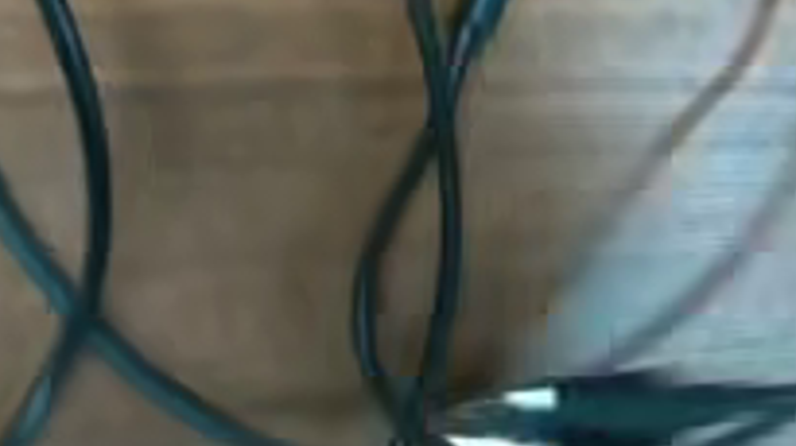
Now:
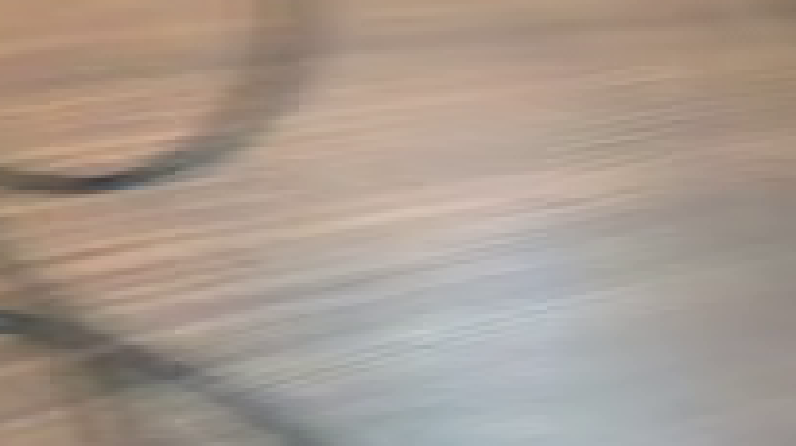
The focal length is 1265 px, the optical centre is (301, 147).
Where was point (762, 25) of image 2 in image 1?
out of view
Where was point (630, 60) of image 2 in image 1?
out of view
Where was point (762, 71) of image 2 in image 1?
out of view
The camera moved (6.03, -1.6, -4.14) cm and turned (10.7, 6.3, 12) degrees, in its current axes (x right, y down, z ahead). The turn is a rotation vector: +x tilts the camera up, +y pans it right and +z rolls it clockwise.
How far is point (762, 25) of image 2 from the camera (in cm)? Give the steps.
Same point in image 1: out of view, so can't triangulate
Depth: about 40.4 cm
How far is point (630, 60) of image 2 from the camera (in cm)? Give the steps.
Same point in image 1: out of view, so can't triangulate
Depth: about 37.0 cm
